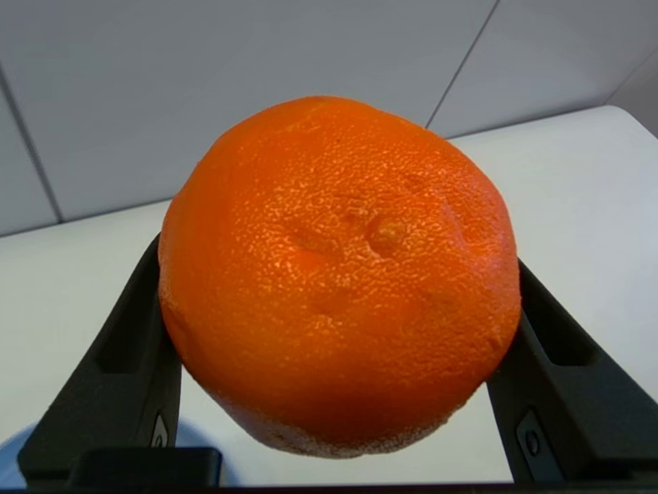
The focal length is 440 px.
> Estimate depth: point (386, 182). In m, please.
0.070m
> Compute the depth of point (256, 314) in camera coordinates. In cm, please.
6.2cm
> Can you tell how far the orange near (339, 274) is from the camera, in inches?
2.5in
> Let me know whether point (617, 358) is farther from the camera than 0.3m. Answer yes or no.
yes
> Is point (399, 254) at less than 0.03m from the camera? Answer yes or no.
no
